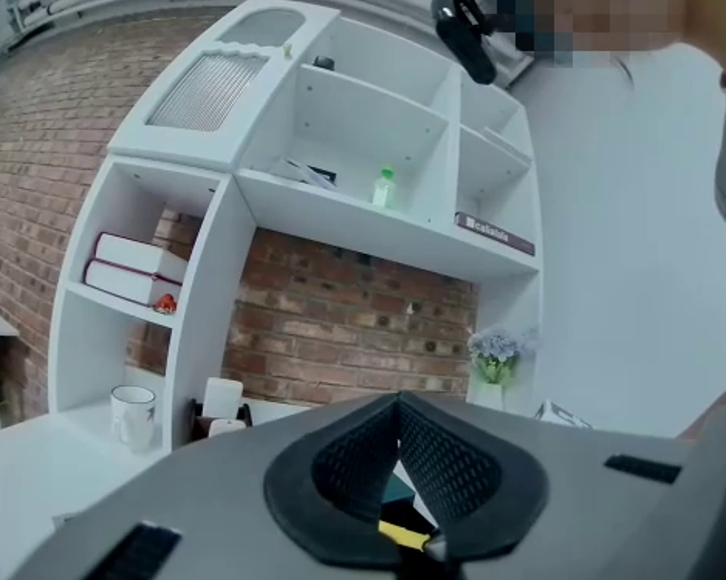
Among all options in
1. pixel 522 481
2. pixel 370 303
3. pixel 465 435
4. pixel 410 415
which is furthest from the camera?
pixel 370 303

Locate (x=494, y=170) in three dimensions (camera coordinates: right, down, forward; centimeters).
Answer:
(39.5, -36.9, 59.2)

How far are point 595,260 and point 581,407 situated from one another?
512 mm

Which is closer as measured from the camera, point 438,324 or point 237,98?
point 237,98

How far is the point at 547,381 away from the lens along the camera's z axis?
68.0 centimetres

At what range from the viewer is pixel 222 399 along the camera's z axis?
1.125 feet

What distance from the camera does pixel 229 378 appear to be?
587 millimetres

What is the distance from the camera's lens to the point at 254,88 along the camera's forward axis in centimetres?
35.3

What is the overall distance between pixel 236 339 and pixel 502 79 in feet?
6.50

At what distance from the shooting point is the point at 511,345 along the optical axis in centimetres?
45.6

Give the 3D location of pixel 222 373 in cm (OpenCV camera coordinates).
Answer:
(-38.7, 22.7, 58.4)

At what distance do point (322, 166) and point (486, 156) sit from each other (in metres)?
0.48

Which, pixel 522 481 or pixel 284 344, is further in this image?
pixel 284 344

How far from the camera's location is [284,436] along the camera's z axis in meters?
0.07

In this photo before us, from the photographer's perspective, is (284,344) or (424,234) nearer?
(424,234)

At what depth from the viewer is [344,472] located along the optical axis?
0.07 m

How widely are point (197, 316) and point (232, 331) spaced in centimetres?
27.1

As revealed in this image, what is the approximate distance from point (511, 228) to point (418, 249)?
1.038ft

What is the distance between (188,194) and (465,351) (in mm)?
886

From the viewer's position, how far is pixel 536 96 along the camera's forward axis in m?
0.85

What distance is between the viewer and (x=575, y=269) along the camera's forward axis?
0.65m

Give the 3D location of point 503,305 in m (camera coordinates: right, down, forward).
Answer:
(0.400, 0.047, 0.590)

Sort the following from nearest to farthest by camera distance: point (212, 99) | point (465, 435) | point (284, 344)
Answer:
point (465, 435)
point (212, 99)
point (284, 344)
